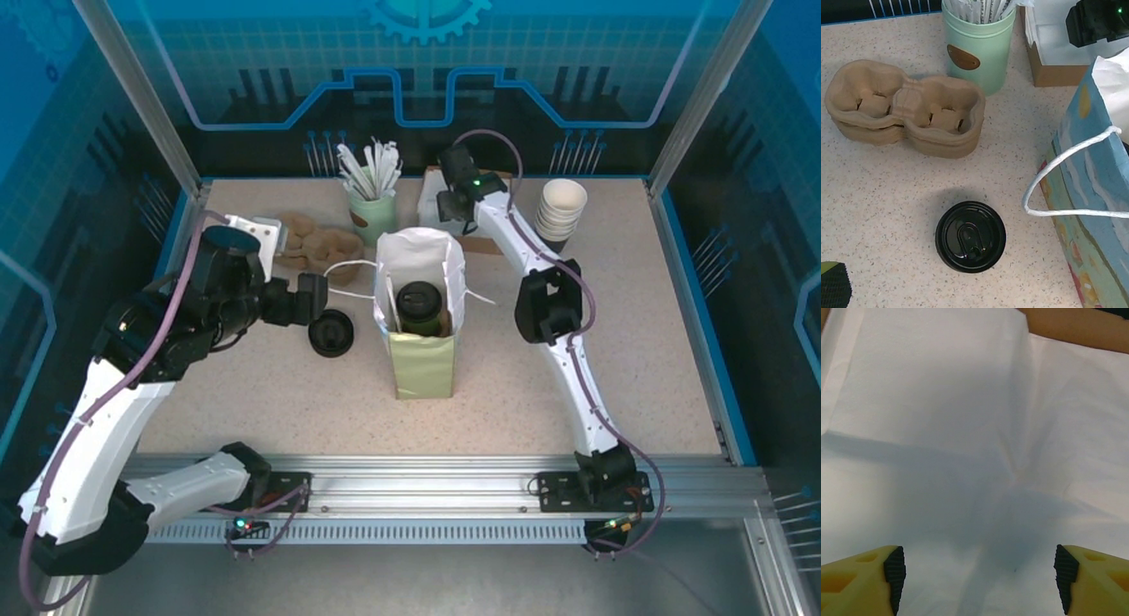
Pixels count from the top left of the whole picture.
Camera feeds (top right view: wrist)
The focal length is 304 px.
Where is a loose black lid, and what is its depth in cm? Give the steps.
Position in the image: (969, 236)
Edge pixels: (970, 201), (970, 273)
Size in pixels = 273 - 201 = 72 px
Real size: about 9.0 cm
Distance from the camera = focal length * real size / size in pixels = 304 * 9.0 / 72 = 38.0 cm
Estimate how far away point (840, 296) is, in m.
0.09
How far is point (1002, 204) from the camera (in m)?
0.46
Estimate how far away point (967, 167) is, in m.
0.48
